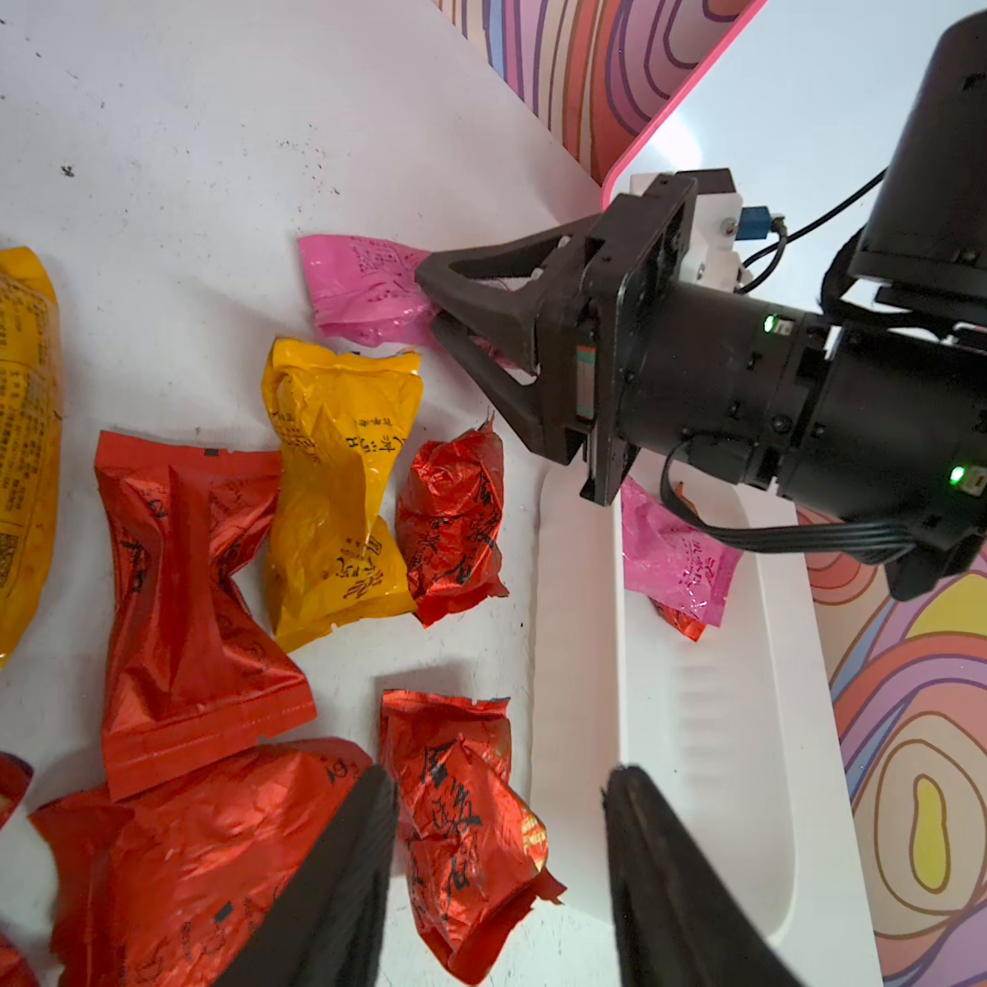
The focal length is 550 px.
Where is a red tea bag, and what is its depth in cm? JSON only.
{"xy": [472, 831], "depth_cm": 19.3}
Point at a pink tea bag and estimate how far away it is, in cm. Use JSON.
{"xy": [680, 567], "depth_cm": 32.6}
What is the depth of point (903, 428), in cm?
15.9
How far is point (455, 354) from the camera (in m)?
0.24
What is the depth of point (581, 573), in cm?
27.1
